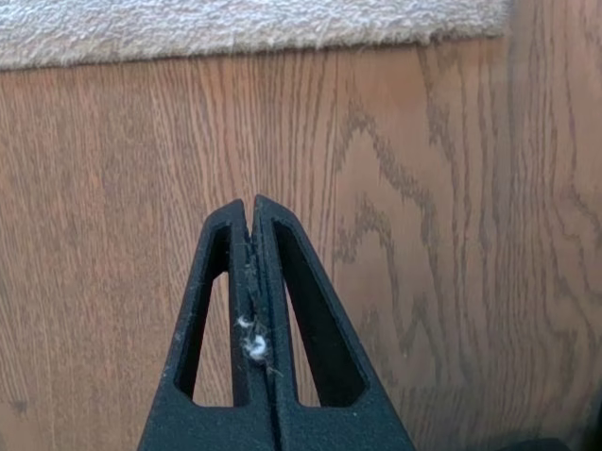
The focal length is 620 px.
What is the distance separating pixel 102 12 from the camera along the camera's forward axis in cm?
37.9

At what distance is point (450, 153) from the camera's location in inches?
17.94

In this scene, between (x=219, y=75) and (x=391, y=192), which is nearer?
(x=219, y=75)

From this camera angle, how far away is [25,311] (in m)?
0.46

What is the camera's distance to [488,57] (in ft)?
1.42

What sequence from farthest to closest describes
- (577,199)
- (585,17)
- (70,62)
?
(577,199)
(585,17)
(70,62)

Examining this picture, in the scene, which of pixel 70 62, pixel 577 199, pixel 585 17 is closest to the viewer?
pixel 70 62

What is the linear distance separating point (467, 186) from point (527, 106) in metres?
0.07

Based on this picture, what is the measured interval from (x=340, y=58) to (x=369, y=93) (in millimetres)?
31

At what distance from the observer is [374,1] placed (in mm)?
389

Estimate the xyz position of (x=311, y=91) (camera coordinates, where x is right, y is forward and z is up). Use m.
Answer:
(0.005, 0.428, 0.090)

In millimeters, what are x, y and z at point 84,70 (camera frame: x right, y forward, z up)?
(-146, 400, 105)

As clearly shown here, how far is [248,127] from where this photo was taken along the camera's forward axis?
16.93 inches

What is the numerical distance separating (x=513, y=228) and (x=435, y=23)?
0.17 meters

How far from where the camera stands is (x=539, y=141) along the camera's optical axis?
46.0 centimetres

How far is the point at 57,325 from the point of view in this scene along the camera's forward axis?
0.47m

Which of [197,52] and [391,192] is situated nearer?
[197,52]

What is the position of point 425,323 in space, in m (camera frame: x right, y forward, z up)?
(0.096, 0.505, -0.078)

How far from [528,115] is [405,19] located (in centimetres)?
11.8

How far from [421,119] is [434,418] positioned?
0.26 m

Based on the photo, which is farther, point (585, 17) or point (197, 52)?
point (585, 17)

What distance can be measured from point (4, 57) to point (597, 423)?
553mm

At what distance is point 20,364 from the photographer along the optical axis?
0.48m
